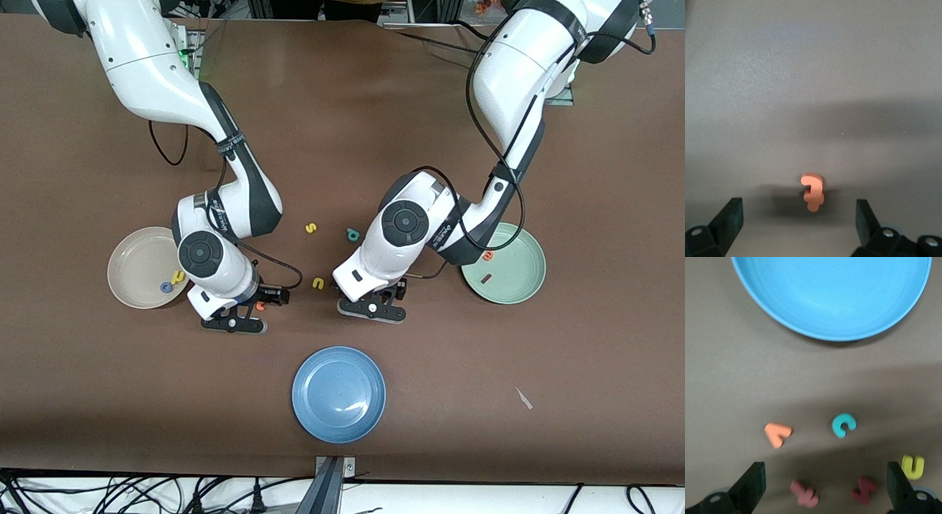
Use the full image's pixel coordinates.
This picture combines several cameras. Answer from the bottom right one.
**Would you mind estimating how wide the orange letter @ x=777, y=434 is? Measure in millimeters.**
23 millimeters

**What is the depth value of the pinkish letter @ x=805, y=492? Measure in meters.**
0.215 meters

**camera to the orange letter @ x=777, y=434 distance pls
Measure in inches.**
8.3 inches

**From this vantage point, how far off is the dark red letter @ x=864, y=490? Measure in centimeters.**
22.4 centimeters

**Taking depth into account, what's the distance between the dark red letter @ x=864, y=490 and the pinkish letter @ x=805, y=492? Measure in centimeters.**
6.4 centimeters

